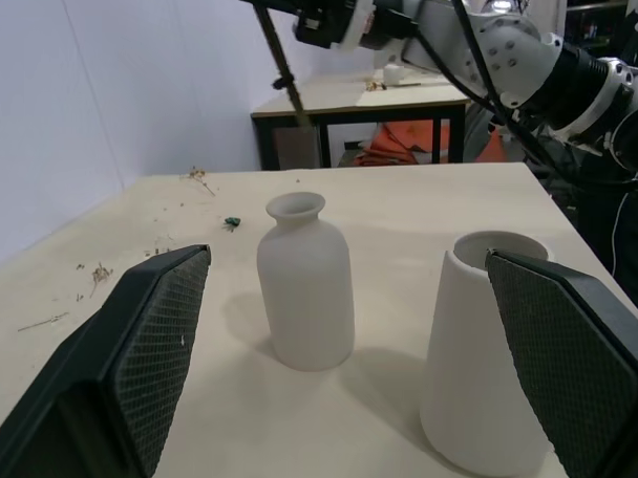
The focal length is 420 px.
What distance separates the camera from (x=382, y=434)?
0.938 feet

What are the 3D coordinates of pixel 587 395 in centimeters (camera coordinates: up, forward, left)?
(-2.5, 6.5, -4.3)

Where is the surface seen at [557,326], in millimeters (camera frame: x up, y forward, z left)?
(-16, 73, -43)

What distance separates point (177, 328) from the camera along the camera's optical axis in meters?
0.08

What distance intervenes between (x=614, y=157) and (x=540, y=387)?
29.7 cm

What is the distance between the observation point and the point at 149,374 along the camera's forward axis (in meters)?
0.07

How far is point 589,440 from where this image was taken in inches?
2.53

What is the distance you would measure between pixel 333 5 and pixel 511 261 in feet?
0.73

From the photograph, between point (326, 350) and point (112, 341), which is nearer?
point (112, 341)

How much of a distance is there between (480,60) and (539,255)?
0.14 m

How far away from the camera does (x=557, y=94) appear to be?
29.0 cm

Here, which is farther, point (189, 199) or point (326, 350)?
point (189, 199)

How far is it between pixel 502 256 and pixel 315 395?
0.26 meters

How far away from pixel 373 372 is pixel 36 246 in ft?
1.98

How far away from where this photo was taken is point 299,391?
332 mm

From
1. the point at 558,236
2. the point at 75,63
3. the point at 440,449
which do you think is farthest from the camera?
the point at 75,63

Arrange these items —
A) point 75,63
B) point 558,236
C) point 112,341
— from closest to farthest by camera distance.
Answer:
point 112,341 < point 558,236 < point 75,63

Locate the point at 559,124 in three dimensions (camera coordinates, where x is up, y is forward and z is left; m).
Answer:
(0.086, 0.306, -0.180)

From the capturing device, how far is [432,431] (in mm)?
257

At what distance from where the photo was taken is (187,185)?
0.86m

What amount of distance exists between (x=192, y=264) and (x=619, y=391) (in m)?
0.08

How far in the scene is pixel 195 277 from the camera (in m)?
0.09
